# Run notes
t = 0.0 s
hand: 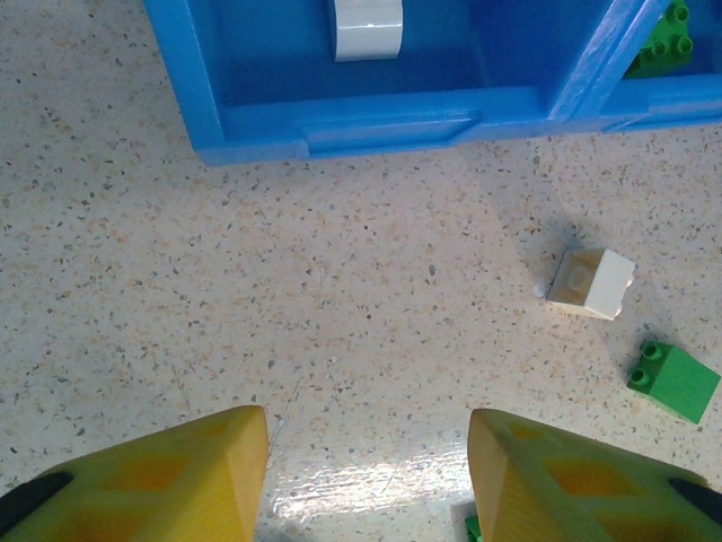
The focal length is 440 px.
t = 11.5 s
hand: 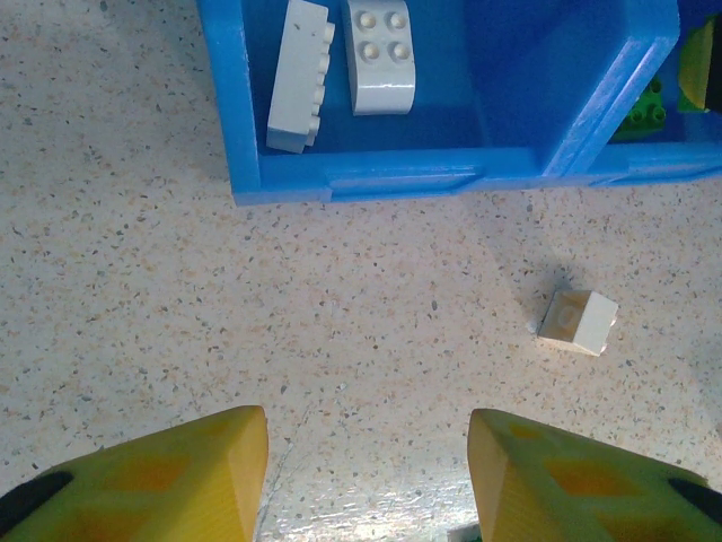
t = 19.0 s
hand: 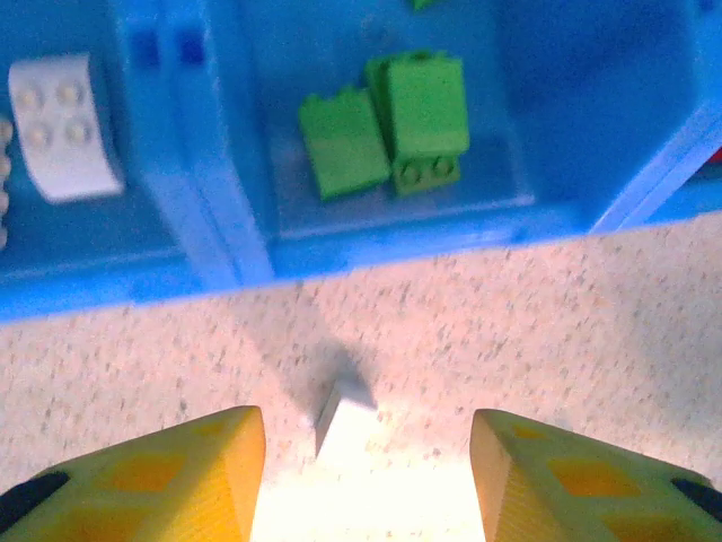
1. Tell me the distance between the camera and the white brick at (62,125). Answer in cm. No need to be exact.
19
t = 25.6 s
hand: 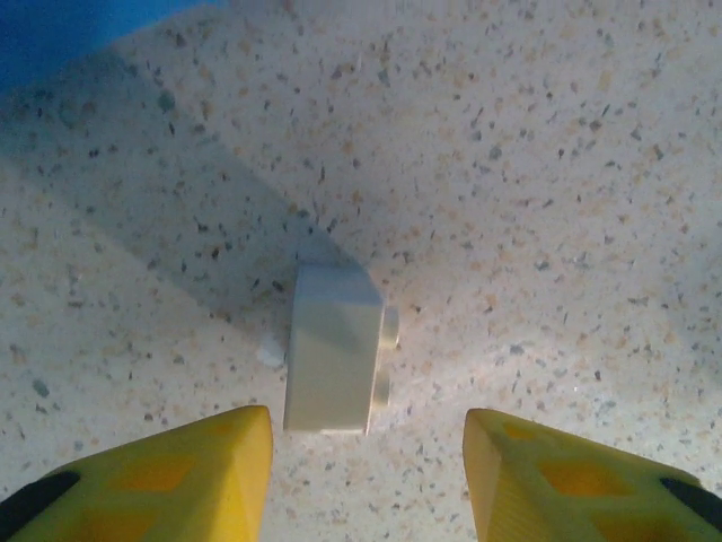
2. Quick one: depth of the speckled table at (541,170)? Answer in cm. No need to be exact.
12
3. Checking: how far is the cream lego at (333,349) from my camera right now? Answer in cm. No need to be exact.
9
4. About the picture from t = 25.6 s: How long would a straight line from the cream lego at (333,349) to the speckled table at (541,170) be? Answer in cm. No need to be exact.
8
